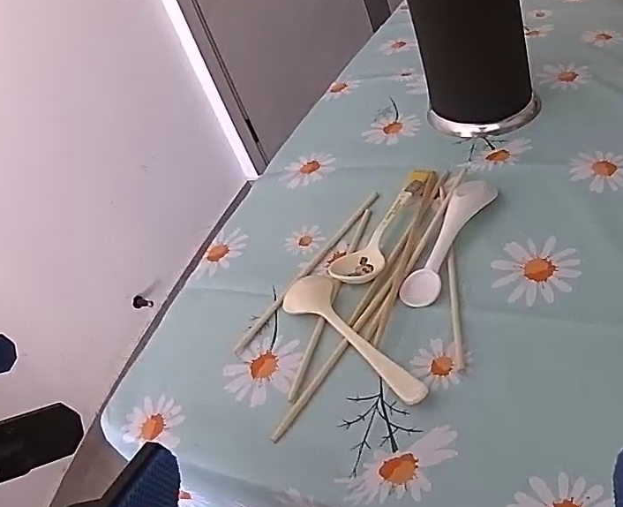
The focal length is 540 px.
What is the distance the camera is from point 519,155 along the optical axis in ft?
1.521

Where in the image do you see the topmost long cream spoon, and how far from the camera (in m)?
(355, 332), 0.371 m

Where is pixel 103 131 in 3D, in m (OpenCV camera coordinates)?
(-0.673, -0.395, 1.624)

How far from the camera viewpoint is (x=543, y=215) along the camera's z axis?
1.311ft

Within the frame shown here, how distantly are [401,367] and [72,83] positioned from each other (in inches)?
60.34

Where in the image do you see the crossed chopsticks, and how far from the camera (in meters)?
(381,279), 0.408 meters

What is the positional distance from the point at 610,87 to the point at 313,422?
0.461 m

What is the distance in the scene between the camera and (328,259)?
0.451 meters

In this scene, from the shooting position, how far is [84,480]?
1.472m

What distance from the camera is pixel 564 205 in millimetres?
400

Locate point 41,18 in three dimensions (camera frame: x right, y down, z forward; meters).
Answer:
(-0.821, -0.698, 1.359)

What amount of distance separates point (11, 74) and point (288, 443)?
1.446 meters

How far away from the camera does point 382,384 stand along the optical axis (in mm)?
341

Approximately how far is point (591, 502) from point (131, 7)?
1.856m

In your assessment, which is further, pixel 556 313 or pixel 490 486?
pixel 556 313

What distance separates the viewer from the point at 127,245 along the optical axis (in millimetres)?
1752

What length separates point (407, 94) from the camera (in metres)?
0.617
